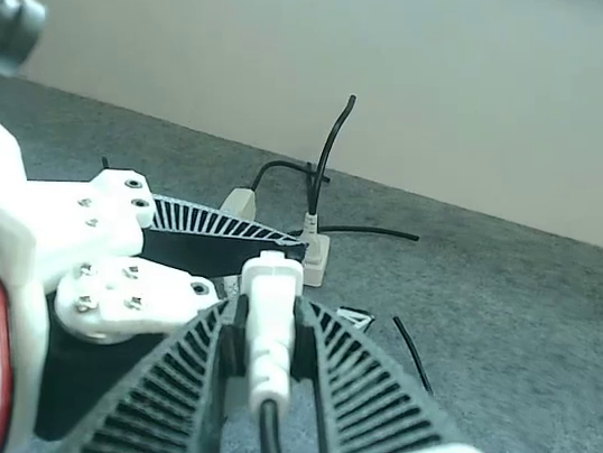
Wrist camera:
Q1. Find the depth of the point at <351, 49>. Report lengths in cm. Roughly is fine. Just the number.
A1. 59

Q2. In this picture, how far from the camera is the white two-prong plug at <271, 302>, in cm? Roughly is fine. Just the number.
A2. 12

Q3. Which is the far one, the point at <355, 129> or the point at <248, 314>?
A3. point at <355, 129>

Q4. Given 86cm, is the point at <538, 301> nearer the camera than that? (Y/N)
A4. Y.

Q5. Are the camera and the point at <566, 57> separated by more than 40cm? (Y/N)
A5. Y.

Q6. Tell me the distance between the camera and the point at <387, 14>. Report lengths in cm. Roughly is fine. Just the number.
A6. 55

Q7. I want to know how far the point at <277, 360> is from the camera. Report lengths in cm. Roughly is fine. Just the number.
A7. 11

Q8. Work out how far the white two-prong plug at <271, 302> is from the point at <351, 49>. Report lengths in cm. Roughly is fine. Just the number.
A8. 52

